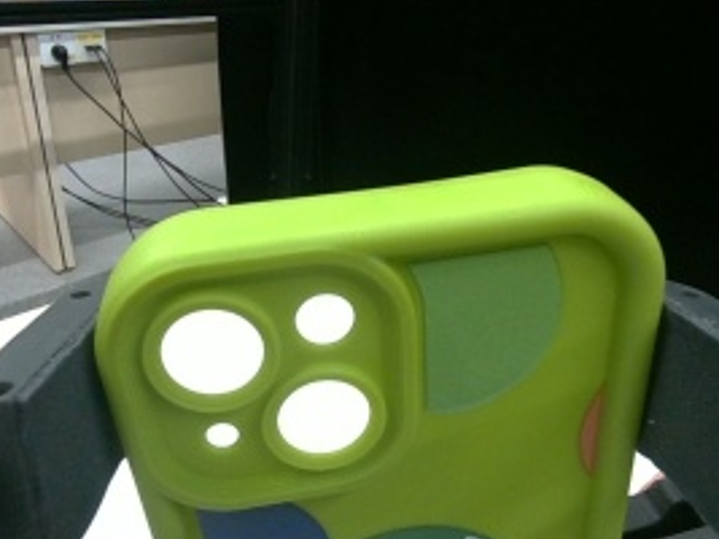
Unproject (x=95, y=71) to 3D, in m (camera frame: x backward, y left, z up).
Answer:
(-1.484, 0.691, 0.518)

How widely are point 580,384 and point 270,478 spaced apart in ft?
0.159

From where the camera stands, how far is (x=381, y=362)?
3.26 inches

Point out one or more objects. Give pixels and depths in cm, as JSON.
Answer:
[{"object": "case", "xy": [381, 386], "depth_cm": 8.4}]

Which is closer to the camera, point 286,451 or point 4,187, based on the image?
point 286,451

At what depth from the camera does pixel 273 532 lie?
0.091m

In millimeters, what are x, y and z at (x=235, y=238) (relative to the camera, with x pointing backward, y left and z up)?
(-75, 16, 4)

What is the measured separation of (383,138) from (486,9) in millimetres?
363

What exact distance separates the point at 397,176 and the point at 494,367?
4.207 feet

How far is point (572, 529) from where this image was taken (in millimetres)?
99

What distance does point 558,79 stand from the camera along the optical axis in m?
1.030

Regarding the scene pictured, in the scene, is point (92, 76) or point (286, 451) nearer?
point (286, 451)

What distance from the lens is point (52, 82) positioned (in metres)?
1.444

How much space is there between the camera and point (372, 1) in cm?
122.1

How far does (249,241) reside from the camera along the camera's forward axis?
7.4cm

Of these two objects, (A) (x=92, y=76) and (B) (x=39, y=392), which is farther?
(A) (x=92, y=76)

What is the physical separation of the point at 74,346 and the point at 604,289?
0.239 feet

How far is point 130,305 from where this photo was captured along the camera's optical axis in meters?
0.074
